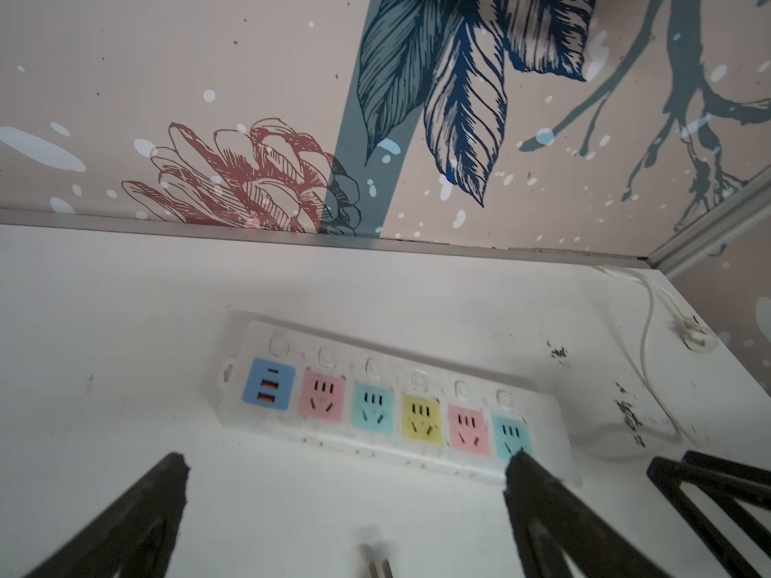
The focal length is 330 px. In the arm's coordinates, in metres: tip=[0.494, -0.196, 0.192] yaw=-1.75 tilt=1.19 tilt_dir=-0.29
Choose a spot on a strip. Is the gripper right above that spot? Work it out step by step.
Strip: pixel (383, 400)
Spot straight below the gripper: (272, 536)
Gap right in the picture: about 0.077 m
Gap up in the picture: about 0.084 m
Picture right, in the arm's axes = (cos(yaw), sin(yaw)) = (cos(-1.75), sin(-1.75)) = (-0.178, -0.984)
Picture up, in the arm's axes = (-sin(yaw), cos(yaw)) = (0.984, -0.178)
Move = gap right * picture right + gap up * picture up = 0.077 * (-0.178, -0.984) + 0.084 * (0.984, -0.178) = (0.069, -0.091) m
Target = tip + move = (0.494, -0.196) + (0.069, -0.091) = (0.563, -0.287) m
Distance to move = sqrt(0.069^2 + (-0.091)^2) = 0.114 m
Lined up (within 0.02 m)? 0.114 >= 0.02, so no
